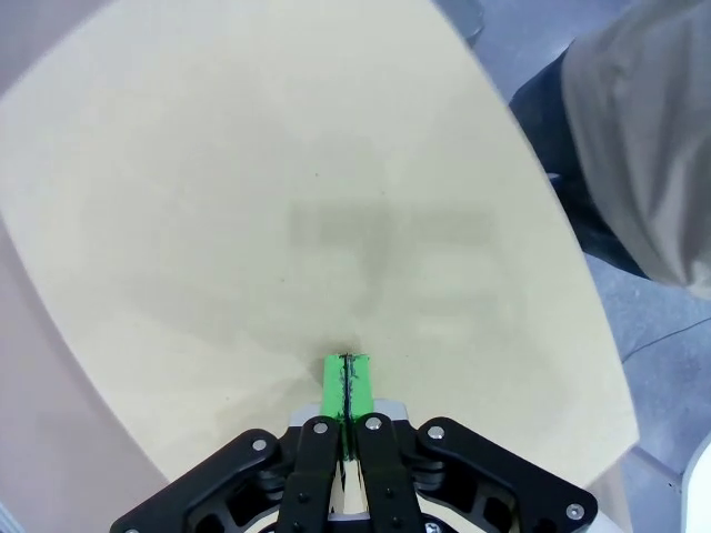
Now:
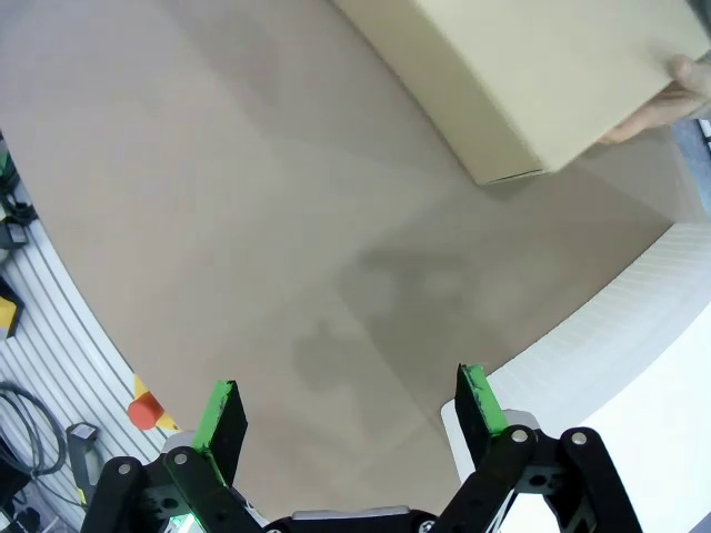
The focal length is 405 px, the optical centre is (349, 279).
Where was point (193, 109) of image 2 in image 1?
[56, 377]
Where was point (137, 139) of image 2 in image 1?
[17, 382]
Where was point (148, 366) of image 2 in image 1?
out of view
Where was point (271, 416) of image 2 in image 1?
out of view
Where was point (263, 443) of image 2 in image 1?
out of view
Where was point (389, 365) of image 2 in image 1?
out of view
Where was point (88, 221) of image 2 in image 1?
out of view
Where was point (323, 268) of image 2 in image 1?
out of view
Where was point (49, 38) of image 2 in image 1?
out of view
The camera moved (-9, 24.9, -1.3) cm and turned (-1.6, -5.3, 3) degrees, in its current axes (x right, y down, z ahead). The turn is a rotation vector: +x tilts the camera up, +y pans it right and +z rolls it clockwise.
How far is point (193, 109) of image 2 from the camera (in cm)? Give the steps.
Match in image 1: (56, 377)
Lens distortion: too large to triangulate
Estimated depth ≈ 33.0 cm
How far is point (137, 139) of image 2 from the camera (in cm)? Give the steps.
Match in image 1: (17, 382)
Lens distortion: too large to triangulate
Estimated depth ≈ 34.5 cm
